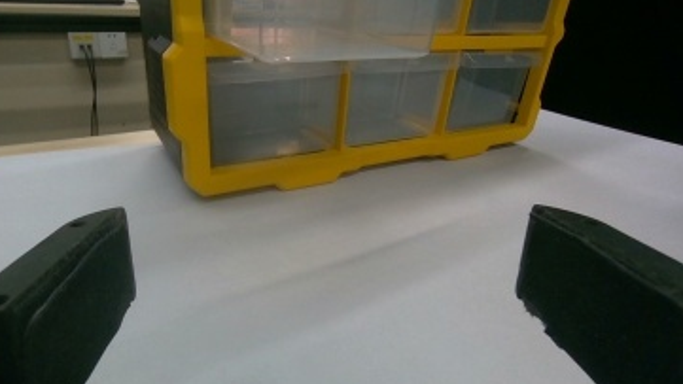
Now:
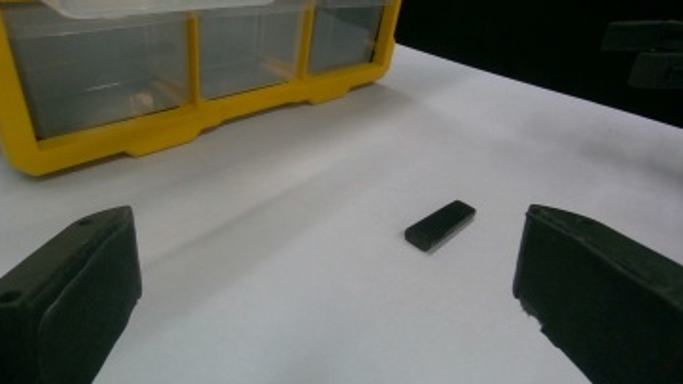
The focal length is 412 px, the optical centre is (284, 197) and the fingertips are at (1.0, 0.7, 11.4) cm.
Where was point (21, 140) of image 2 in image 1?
[200, 165]
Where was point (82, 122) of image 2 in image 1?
[244, 156]
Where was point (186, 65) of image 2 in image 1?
[334, 114]
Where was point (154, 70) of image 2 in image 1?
[303, 120]
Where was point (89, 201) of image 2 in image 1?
[243, 221]
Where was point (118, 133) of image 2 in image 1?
[272, 167]
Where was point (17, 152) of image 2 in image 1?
[195, 174]
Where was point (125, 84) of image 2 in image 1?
[279, 130]
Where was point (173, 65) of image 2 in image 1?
[320, 116]
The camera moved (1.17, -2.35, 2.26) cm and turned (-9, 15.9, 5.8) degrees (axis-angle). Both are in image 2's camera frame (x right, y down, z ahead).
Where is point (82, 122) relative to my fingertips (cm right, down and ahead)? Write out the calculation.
Match in image 1: (244, 156)
Lens distortion: small, but the parallax is too slight for a reliable depth
Estimated depth ~ 27.7 cm
Right of the camera = (x - centre x) * depth / focal length = (82 - 284) * 27.7 / 412 = -13.6 cm
Down from the camera = (y - centre y) * depth / focal length = (122 - 197) * 27.7 / 412 = -5.0 cm
From the fingertips = (right, down, depth) - fingertips = (-13.6, -5.0, 27.7) - (1.0, 0.7, 11.4) = (-14.6, -5.7, 16.3) cm
Is that point where the fingertips would close? no
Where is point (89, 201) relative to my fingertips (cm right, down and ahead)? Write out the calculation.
Match in image 1: (243, 221)
Lens distortion: small
Without the rotation = (243, 221) rotated by (9, -15.9, -5.8) degrees = (120, 166)
Shift in y = 166 - 201 = -35 px
Pixels from centre = 166 - 197 = -31 px
Depth = (focal length * move down - pixels from centre * move ahead) / shift = (412 * (-2.35) - (-31) * 2.26) / (-35) = (-968.2 - (-70.06)) / (-35) = -898.14 / (-35) = 25.7 cm
Right of the camera = (x - centre x) * depth / focal length = (89 - 284) * 25.7 / 412 = -12.2 cm
Down from the camera = (y - centre y) * depth / focal length = (201 - 197) * 25.7 / 412 = 0.2 cm
From the fingertips = (right, down, depth) - fingertips = (-12.2, 0.2, 25.7) - (1.0, 0.7, 11.4) = (-13.2, -0.5, 14.3) cm
Is that point where the fingertips would close? no
